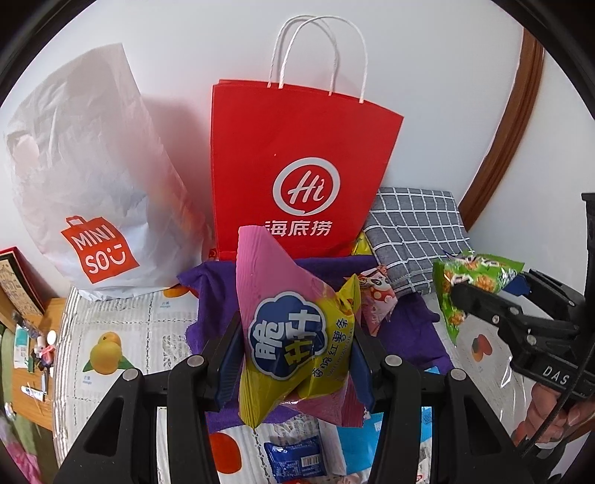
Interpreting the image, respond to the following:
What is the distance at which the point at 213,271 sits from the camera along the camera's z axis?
0.31m

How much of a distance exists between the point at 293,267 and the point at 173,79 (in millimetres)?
301

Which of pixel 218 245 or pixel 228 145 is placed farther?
pixel 218 245

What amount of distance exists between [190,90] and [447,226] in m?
0.59

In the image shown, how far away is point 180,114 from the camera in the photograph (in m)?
0.24

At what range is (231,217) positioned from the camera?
10.76 inches

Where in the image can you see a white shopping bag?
(86, 179)

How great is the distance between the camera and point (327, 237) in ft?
1.11

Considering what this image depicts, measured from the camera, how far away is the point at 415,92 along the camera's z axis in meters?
0.29

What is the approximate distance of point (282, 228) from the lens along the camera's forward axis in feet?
1.01

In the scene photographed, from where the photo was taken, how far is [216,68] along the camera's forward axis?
20.8 centimetres

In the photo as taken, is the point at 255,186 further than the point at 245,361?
Yes

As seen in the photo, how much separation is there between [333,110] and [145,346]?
36.0cm

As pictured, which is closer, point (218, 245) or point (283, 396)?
point (283, 396)

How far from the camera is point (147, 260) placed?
23.5 centimetres

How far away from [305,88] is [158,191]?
0.23 metres

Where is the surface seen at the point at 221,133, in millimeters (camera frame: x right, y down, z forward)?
(-71, -122, 191)

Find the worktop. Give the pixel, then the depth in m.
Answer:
(123, 328), 0.244 m

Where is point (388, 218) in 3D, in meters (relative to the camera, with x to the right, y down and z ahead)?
(0.185, -0.079, 0.418)

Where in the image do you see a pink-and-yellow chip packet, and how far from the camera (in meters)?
[298, 335], 0.084 meters

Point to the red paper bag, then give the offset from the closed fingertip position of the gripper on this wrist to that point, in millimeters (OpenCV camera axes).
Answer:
(298,168), offset (5, -136, 112)
